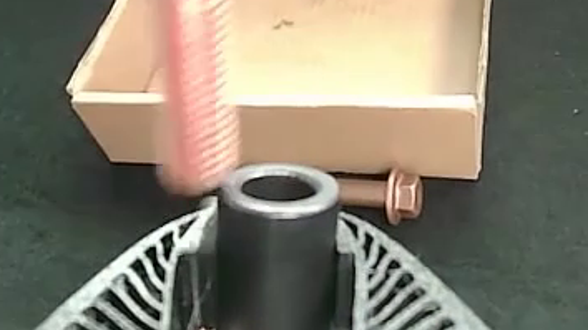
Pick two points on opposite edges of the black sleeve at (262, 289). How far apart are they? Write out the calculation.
Physical size ≈ 1.9 cm
Opposite edges: (216, 288), (334, 291)
Size in pixels = sqrt((334 - 216)^2 + (291 - 288)^2) = 118 px
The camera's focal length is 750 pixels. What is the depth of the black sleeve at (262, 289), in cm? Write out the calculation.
Distance from the camera = focal length * physical size / size in pixels = 750 * 1.9 / 118 = 12.1 cm
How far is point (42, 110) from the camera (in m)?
0.374
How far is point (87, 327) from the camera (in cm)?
9.9
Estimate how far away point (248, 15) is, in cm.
38.2
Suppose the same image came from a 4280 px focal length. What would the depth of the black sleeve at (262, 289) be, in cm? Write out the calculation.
Distance from the camera = focal length * physical size / size in pixels = 4280 * 1.9 / 118 = 68.9 cm
